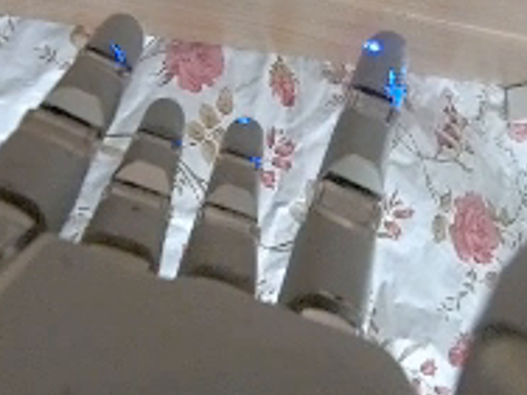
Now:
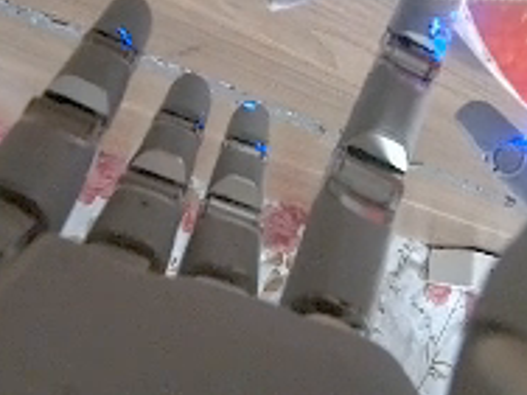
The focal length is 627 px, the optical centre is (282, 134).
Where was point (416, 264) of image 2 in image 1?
[495, 106]
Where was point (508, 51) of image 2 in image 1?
out of view
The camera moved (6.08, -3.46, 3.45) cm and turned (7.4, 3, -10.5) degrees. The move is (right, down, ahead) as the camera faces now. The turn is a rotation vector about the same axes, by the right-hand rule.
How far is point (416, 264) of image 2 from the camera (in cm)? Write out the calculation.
Same point in image 1: (495, 106)
Lens distortion: small, but non-square pixels can throw off triangulation
Estimated depth ≈ 82.3 cm
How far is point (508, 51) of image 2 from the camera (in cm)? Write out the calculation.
Same point in image 1: out of view, so can't triangulate
Estimated depth ≈ 14.1 cm
